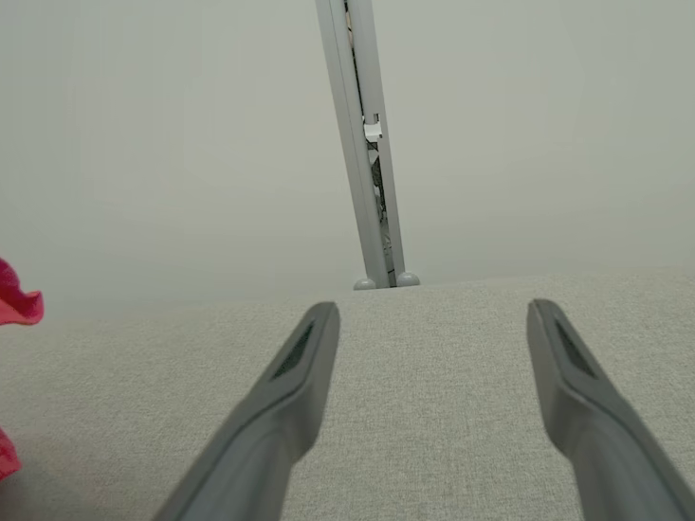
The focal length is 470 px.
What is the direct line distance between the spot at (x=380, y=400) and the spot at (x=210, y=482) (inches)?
10.3 inches
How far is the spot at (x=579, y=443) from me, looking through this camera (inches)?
2.8 inches
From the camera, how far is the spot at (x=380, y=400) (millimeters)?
314 millimeters
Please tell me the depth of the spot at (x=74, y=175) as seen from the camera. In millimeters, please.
787 millimeters
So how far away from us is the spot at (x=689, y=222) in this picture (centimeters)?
66.8 centimeters
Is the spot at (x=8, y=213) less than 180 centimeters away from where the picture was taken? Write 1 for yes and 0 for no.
1
